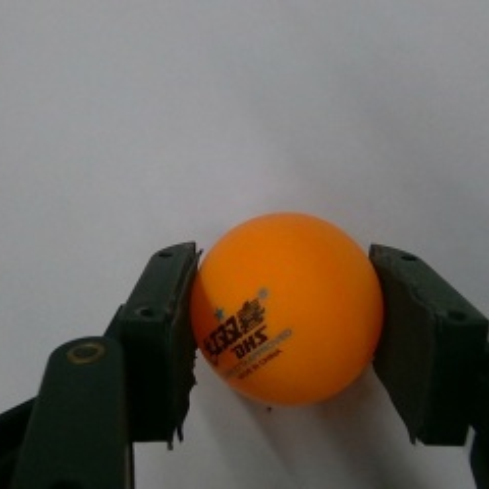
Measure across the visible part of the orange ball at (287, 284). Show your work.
Actual size ≈ 3.3 cm
Edge pixels: (287, 212), (287, 404)
Size in pixels = 404 - 212 = 192 px
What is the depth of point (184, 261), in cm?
9.2
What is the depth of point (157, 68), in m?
0.150
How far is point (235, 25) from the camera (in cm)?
15.1
